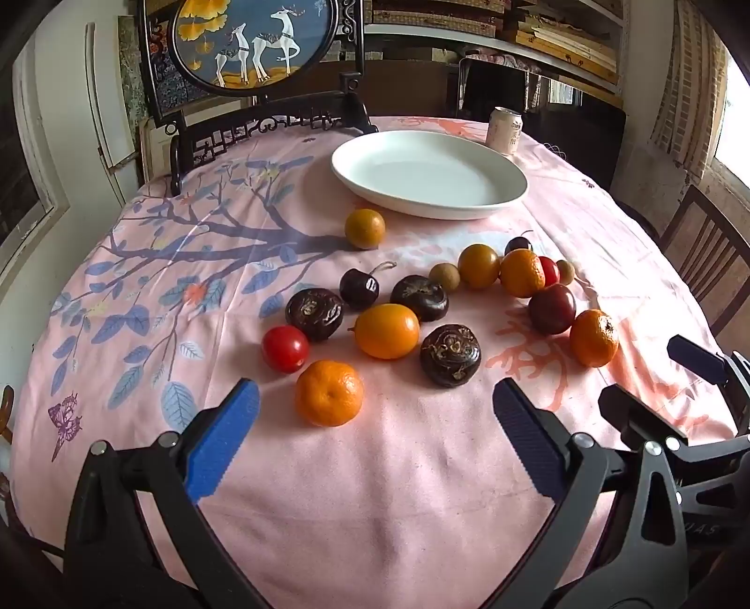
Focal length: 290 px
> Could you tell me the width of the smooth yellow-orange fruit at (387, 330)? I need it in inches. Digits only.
1.6
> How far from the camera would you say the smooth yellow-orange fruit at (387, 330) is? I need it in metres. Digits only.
0.170
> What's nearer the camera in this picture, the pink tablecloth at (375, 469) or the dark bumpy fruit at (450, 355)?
pink tablecloth
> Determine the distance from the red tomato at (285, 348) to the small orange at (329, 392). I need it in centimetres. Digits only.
4.2
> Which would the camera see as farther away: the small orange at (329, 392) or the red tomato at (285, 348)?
red tomato
